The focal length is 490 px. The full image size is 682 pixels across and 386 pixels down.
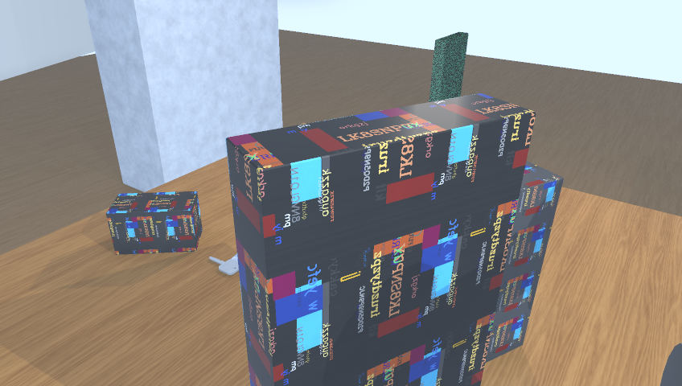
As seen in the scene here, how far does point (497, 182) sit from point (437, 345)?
0.14 metres

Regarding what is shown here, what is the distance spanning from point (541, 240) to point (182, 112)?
1885mm

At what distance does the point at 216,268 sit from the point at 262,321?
409 millimetres

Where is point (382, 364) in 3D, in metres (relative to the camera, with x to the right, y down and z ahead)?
(0.031, 0.130, 0.371)

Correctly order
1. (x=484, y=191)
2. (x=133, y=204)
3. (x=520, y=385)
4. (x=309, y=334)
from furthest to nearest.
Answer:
1. (x=133, y=204)
2. (x=520, y=385)
3. (x=484, y=191)
4. (x=309, y=334)

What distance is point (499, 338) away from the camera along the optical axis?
536 mm

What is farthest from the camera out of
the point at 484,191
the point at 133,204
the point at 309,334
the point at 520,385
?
the point at 133,204

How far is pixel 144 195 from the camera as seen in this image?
73.9 cm

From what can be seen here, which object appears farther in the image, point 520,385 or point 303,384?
point 520,385

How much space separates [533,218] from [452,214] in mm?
171

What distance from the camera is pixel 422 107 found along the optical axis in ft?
1.14

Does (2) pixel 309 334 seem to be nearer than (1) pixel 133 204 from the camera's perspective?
Yes

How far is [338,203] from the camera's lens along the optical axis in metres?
0.28

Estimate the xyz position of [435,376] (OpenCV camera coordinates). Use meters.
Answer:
(0.081, 0.157, 0.417)

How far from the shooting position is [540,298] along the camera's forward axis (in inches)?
25.44

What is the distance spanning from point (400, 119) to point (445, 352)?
0.682 ft

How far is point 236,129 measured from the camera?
2408mm

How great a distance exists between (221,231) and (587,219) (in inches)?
24.12

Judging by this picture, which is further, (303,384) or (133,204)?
(133,204)

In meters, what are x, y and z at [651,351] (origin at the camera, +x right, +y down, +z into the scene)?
(0.358, 0.183, 0.565)

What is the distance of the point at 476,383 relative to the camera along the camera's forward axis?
45.9 centimetres

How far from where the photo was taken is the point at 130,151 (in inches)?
86.33

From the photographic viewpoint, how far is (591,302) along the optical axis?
25.21 inches
